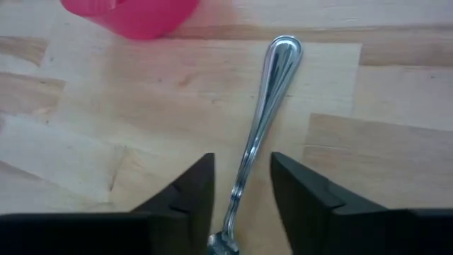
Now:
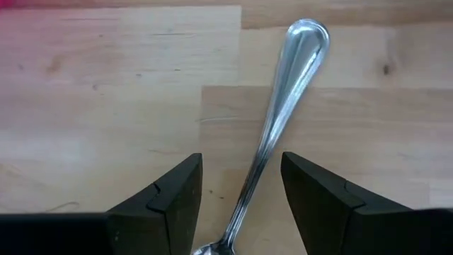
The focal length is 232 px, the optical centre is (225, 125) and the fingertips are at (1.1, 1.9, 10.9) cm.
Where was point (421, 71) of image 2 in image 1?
out of view
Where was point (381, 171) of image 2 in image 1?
out of view
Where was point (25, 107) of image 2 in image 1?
[157, 111]
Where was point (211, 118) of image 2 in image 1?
[317, 145]
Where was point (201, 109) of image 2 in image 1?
[307, 134]
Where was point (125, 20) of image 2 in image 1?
[249, 50]
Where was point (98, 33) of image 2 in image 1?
[224, 59]
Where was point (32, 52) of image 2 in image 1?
[171, 70]
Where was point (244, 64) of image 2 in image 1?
[360, 98]
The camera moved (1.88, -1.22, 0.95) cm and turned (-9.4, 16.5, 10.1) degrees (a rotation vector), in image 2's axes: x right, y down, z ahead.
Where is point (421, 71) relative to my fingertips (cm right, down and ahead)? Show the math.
In image 1: out of view, so can't triangulate
Depth by eye ≈ 11.4 cm
Right of the camera ≈ 9.8 cm
Down from the camera ≈ -2.7 cm
Offset = (right, down, depth) - fingertips = (9.8, -2.7, 11.4) - (1.1, 1.9, 10.9) = (8.7, -4.6, 0.5) cm
Would the fingertips close on that exact spot? no
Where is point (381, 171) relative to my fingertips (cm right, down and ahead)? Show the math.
In image 1: out of view, so can't triangulate
Depth by eye ≈ 11.5 cm
Right of the camera = (x - centre x) · depth / focal length = (381 - 225) · 11.5 / 232 = 7.7 cm
Down from the camera = (y - centre y) · depth / focal length = (171 - 125) · 11.5 / 232 = 2.3 cm
Offset = (right, down, depth) - fingertips = (7.7, 2.3, 11.5) - (1.1, 1.9, 10.9) = (6.6, 0.4, 0.6) cm
Would the fingertips close on that exact spot? no
